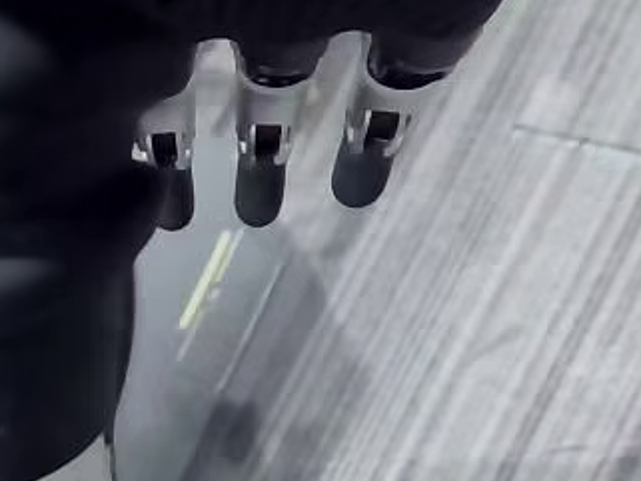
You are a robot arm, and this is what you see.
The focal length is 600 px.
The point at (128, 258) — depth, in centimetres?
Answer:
6.5
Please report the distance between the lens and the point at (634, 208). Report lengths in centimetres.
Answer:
59.0
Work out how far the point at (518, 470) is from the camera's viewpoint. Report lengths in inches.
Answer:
20.8
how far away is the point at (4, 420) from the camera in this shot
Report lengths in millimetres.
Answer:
56
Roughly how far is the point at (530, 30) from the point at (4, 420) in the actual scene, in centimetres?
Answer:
70.1
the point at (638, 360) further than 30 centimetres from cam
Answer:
yes
